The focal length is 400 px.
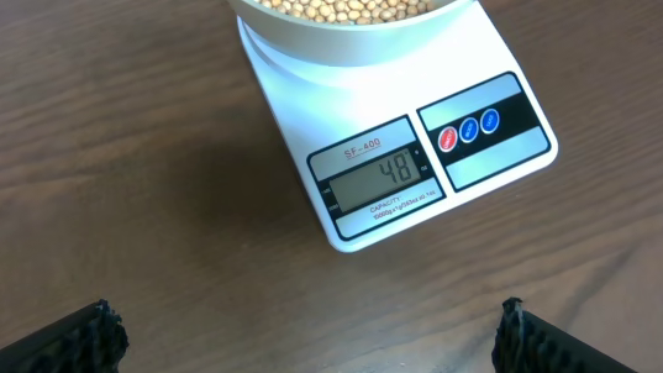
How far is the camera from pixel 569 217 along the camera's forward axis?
0.252 meters

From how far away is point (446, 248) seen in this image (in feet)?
0.806

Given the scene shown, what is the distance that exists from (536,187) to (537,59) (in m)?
0.091

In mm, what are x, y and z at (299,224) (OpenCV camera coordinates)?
(-20, 23, 247)

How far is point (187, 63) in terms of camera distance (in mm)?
274

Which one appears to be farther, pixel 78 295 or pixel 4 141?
pixel 4 141

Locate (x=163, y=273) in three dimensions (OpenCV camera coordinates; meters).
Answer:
(-0.102, 0.053, 0.237)

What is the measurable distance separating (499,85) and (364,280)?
0.145 meters

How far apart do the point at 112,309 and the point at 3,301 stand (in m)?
0.069

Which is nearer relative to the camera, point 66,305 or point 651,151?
point 66,305

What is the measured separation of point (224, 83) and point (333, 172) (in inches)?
4.05

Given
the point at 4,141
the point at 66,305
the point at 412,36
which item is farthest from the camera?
the point at 4,141

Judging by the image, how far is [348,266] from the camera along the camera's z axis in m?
0.241

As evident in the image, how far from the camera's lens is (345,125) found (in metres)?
0.241

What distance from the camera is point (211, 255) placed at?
0.791 feet

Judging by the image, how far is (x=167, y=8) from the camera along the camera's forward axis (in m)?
0.285

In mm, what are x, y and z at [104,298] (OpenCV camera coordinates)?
(-137, 67, 233)

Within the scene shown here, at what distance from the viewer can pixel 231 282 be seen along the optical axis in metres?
0.237

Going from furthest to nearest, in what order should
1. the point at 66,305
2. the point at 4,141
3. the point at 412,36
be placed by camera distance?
the point at 4,141, the point at 66,305, the point at 412,36

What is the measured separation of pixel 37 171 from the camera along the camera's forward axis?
0.826 ft

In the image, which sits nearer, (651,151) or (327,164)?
(327,164)

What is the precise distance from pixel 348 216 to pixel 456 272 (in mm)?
73

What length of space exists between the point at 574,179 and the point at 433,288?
114 millimetres
